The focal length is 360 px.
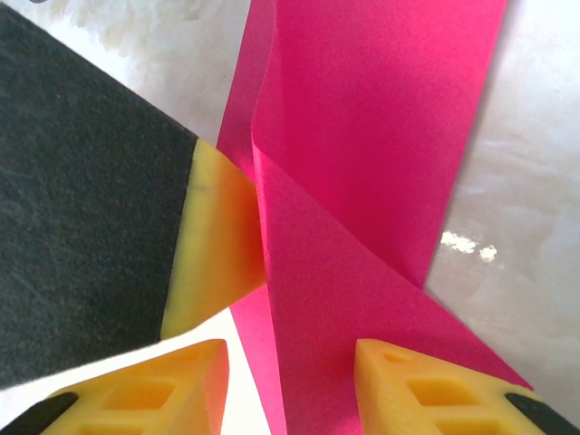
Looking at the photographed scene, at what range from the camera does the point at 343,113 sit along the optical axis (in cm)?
11.3

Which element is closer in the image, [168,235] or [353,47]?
[168,235]

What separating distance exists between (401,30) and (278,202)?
0.211ft

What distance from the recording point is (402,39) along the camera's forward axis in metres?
0.104

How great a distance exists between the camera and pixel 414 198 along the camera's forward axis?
0.328 feet

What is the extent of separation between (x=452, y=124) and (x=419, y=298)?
0.047m

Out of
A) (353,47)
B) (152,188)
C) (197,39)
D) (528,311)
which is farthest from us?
(197,39)

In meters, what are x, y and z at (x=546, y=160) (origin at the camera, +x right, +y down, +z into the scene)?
(0.061, -0.014, 0.084)

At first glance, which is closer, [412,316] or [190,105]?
[412,316]

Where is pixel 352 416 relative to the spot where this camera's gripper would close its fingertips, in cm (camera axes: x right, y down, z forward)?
(1.7, 2.0, 0.7)

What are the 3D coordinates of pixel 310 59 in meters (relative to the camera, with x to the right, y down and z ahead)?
(0.007, -0.055, 0.120)

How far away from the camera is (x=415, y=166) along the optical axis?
0.329 feet

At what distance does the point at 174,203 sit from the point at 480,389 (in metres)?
0.065

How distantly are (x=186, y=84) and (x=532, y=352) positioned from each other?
6.21 inches

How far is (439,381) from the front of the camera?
0.069m

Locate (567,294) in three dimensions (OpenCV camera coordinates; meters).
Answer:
(0.063, 0.017, 0.080)

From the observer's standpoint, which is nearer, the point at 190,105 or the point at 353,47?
the point at 353,47

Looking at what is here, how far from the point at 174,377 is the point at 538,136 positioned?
0.322ft

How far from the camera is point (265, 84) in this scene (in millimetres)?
127

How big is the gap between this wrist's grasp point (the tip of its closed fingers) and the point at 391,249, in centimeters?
4.1

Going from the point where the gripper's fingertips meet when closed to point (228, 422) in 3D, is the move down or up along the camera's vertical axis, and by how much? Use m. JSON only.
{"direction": "down", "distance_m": 0.042}

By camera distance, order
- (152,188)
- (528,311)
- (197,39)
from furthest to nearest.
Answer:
(197,39) > (528,311) > (152,188)

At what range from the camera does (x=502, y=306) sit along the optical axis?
87 millimetres

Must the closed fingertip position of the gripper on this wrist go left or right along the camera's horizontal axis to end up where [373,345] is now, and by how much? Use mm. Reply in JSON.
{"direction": "right", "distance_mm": 19}

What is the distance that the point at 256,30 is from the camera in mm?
137

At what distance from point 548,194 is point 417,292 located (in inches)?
1.53

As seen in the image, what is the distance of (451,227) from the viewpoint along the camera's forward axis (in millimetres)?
95
